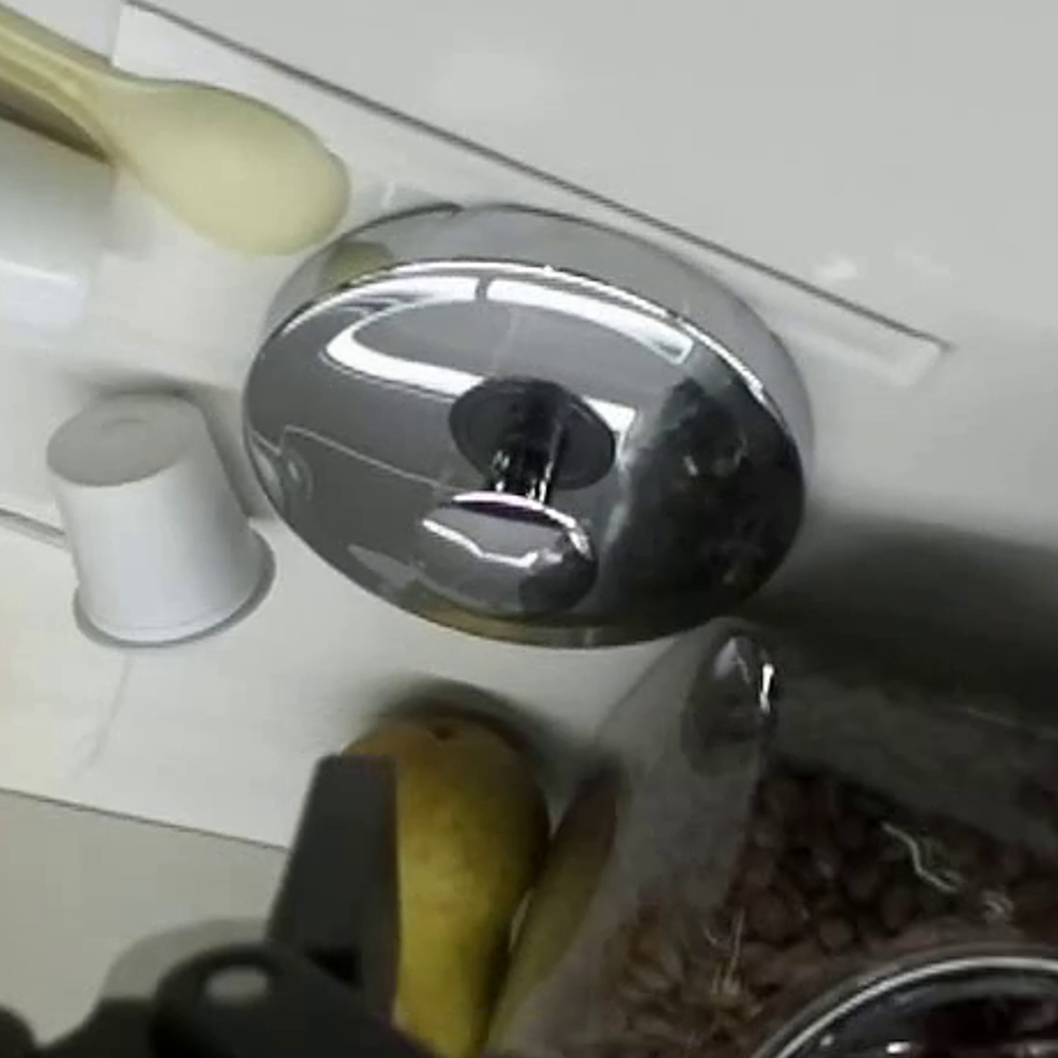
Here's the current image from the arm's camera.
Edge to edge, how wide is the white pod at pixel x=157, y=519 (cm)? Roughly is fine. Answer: It's about 4 centimetres across.
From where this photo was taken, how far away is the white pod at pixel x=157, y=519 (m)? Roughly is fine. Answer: 0.39 metres.
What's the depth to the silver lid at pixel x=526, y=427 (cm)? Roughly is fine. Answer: The camera is 36 centimetres from the silver lid at pixel x=526, y=427.
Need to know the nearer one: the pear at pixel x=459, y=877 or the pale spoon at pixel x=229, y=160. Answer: The pale spoon is in front.
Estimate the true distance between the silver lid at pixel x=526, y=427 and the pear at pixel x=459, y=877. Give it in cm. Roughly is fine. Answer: About 14 centimetres apart.
